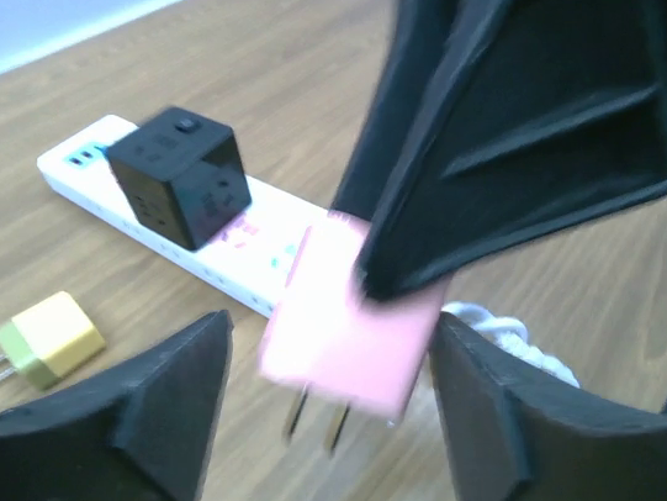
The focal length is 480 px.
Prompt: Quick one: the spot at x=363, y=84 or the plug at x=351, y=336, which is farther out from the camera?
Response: the spot at x=363, y=84

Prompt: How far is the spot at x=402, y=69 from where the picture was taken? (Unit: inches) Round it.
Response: about 6 in

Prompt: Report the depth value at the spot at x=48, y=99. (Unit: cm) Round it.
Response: about 51 cm

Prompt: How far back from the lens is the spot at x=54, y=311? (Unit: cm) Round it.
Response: about 29 cm

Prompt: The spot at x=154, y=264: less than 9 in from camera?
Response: no

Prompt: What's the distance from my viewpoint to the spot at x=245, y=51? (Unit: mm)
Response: about 558 mm

